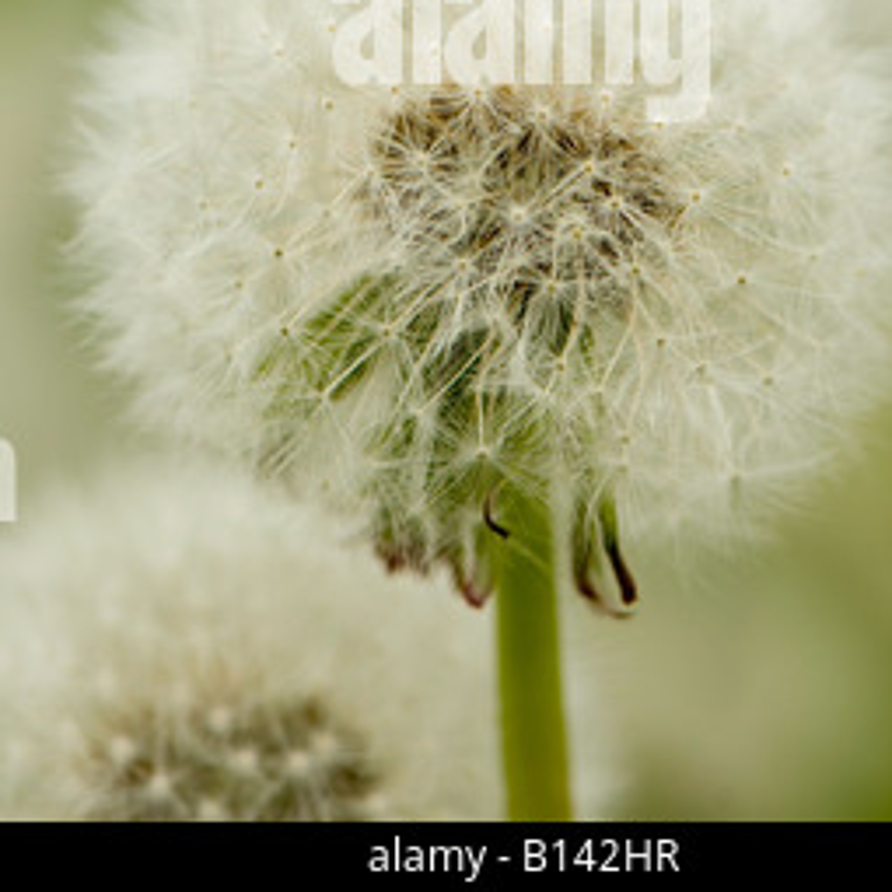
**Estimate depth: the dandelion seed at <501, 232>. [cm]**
~17.3 centimeters

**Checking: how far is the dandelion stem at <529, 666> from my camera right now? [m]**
~0.173 meters

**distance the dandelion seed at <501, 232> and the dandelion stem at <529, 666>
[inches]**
~0.9 inches

